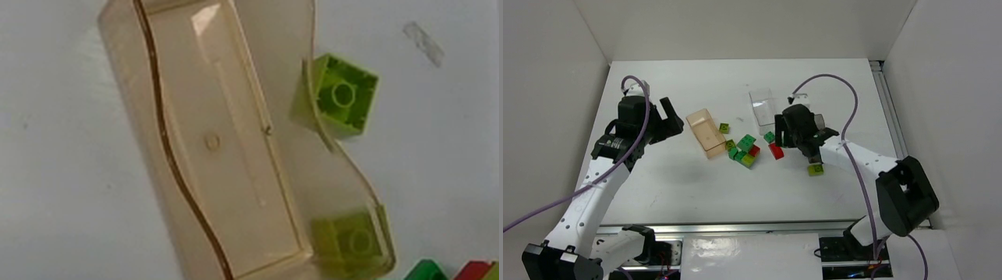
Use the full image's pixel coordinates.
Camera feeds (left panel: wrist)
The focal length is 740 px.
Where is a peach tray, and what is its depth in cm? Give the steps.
Location: (233, 119)
Edges: (143, 159), (317, 103)
Size in pixels = sqrt((317 - 143)**2 + (159 - 103)**2) = 183 px
True size ~ 8.6 cm
Depth = focal length * true size / size in pixels = 740 * 8.6 / 183 = 34.8 cm
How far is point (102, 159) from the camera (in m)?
0.35
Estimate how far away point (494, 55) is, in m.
0.42
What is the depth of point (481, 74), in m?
0.42
